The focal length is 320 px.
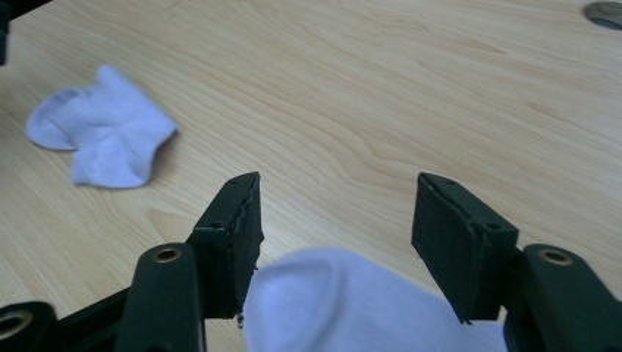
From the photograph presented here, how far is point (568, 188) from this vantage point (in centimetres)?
19.8

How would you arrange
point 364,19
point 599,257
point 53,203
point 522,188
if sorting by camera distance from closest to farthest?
point 599,257 → point 522,188 → point 53,203 → point 364,19

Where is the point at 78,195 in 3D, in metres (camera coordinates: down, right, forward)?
(0.014, -0.163, 0.223)

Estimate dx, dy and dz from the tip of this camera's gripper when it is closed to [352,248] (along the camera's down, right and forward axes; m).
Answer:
(0.036, 0.016, 0.074)

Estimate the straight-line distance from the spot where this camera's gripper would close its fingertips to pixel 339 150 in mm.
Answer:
119

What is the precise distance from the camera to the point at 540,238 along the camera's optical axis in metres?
0.182

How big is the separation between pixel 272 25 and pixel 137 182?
206mm

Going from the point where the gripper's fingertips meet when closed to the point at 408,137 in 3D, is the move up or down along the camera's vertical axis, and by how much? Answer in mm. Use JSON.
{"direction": "up", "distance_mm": 34}

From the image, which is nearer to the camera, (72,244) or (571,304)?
(571,304)

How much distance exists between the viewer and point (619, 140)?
216mm

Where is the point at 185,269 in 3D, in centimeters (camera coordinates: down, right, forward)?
(1.9, -2.5, 6.3)

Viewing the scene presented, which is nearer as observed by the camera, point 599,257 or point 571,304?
point 571,304

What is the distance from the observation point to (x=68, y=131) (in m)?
0.245

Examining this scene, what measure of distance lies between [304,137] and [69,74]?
0.810ft

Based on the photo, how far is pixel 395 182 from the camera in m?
0.210

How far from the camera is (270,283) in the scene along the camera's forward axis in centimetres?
17.2

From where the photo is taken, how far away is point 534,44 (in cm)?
27.9

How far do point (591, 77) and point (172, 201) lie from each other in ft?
1.093

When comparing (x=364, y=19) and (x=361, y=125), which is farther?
(x=364, y=19)

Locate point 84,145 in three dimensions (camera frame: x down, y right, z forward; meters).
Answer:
(-0.022, -0.171, 0.239)

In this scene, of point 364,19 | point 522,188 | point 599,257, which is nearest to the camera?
point 599,257

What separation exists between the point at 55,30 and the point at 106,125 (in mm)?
205

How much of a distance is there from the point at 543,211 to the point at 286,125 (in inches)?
7.02

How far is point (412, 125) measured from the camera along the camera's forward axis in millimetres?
237

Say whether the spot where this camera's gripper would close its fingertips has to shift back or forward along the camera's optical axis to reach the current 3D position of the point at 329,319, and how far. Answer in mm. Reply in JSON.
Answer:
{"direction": "forward", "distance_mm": 47}

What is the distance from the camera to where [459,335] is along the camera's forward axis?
0.514ft

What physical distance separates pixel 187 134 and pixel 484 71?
24.8cm
